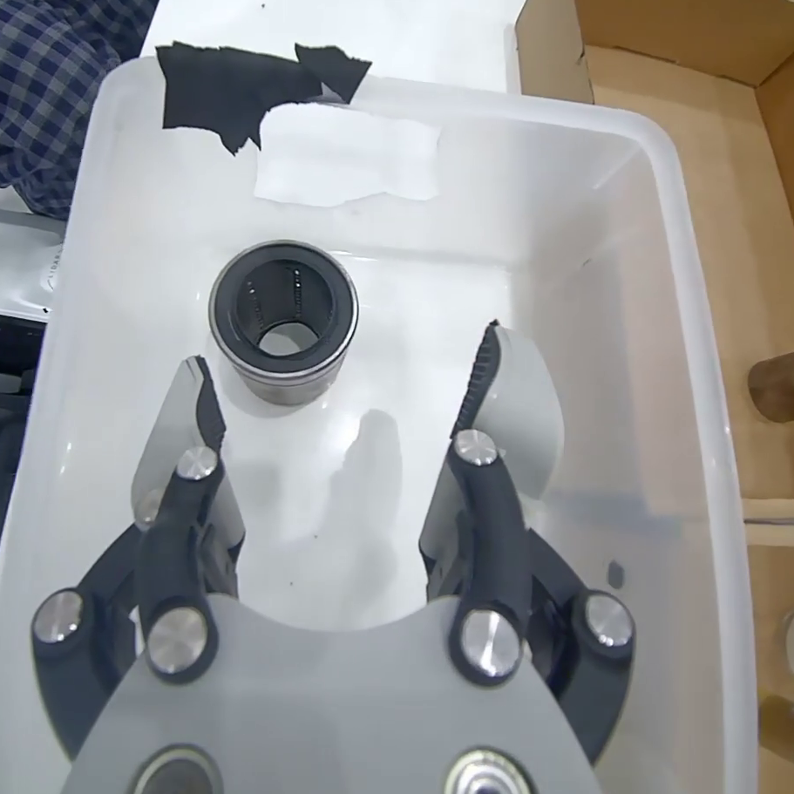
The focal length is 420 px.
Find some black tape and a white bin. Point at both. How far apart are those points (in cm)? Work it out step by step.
Black tape: pixel (226, 88), depth ≈ 13.3 cm
White bin: pixel (682, 258), depth ≈ 13.0 cm
Difference in the image plane ≈ 16.0 cm
Depth difference = 13.3 − 13.0 = 0.3 cm
Total distance = √(difference in the image plane² + depth difference²) = √(16.0² + 0.3²) = 16.0 cm
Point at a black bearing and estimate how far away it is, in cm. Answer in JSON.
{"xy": [281, 322], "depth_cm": 20.3}
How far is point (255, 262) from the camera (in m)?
0.15
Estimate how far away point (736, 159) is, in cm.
27.0
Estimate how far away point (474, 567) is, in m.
0.07
